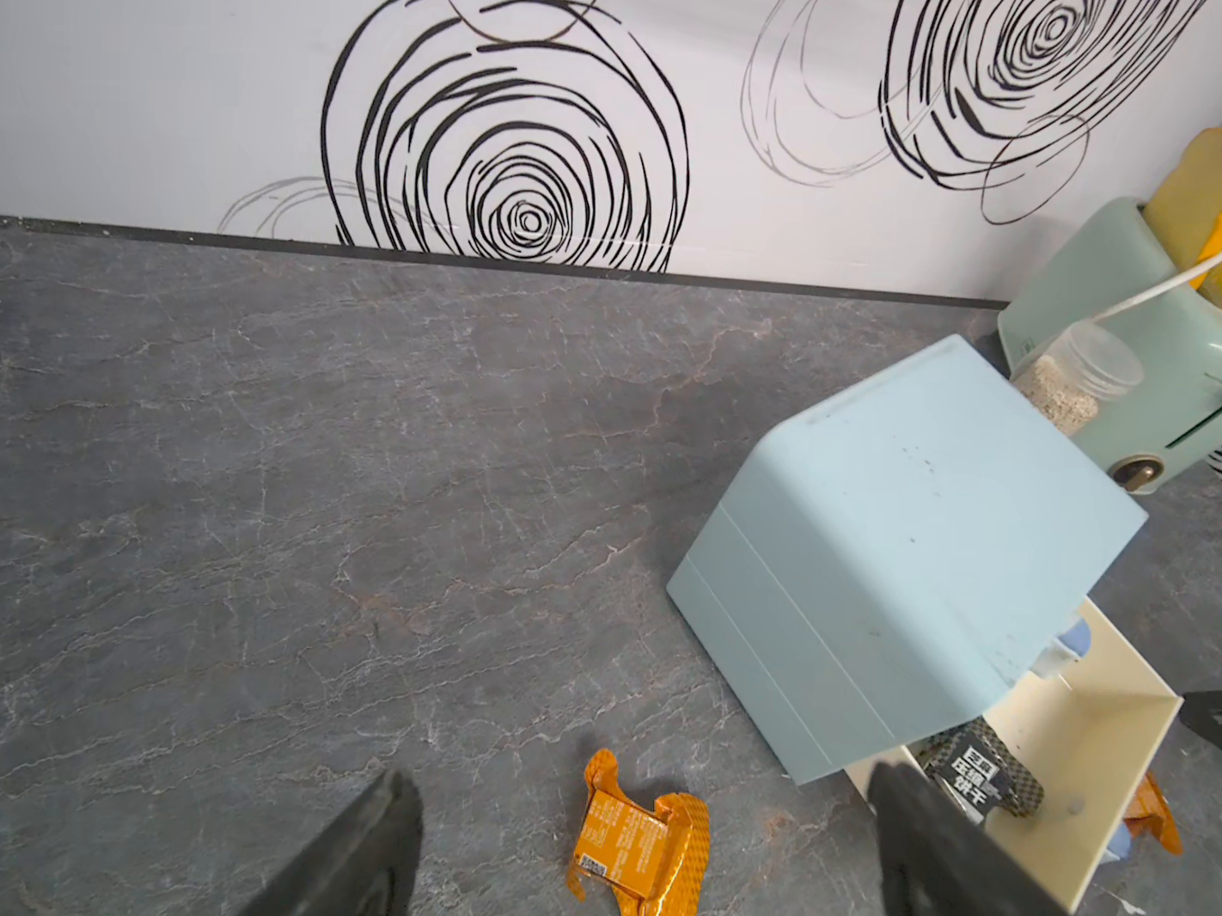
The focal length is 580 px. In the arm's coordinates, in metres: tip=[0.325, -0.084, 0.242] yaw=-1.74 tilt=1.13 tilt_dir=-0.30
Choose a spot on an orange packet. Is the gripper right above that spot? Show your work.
Orange packet: at (642, 850)
Where the gripper would land: (518, 882)
Error right in the image ≈ 0.057 m
Error up in the image ≈ 0.012 m
Image right, in the arm's axes = (cos(yaw), sin(yaw)) = (cos(-1.74), sin(-1.74)) = (-0.168, -0.986)
Image up, in the arm's axes = (-sin(yaw), cos(yaw)) = (0.986, -0.168)
Move = error right · image right + error up · image up = 0.057 · (-0.168, -0.986) + 0.012 · (0.986, -0.168) = (0.002, -0.058) m
New position = tip + move = (0.325, -0.084) + (0.002, -0.058) = (0.327, -0.142) m
Distance to move = √(0.002² + (-0.058)²) = 0.058 m
Lined up (within 0.02 m)? 0.058 ≥ 0.02, so no
